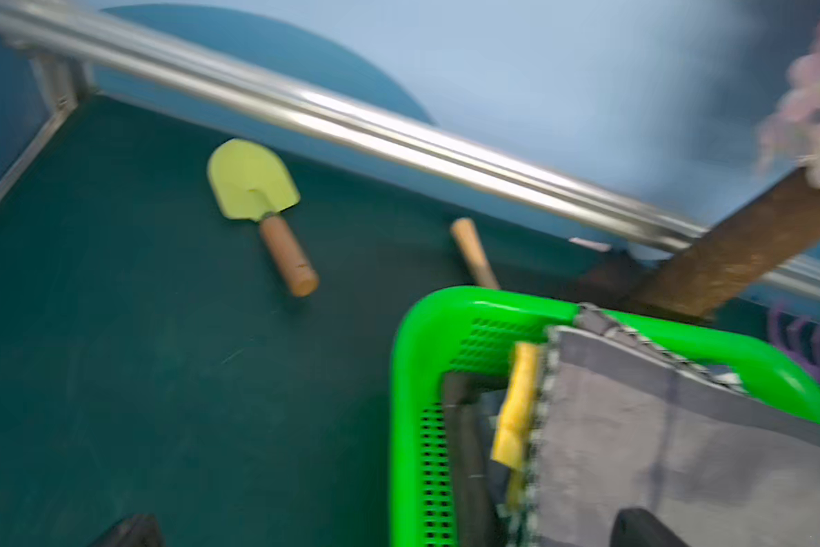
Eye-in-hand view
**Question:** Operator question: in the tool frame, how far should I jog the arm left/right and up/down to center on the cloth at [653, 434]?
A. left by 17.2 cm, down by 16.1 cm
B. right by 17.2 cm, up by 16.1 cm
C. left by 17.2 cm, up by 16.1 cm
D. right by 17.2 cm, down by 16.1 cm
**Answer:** D

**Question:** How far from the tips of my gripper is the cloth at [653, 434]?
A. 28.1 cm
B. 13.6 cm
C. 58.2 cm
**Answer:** A

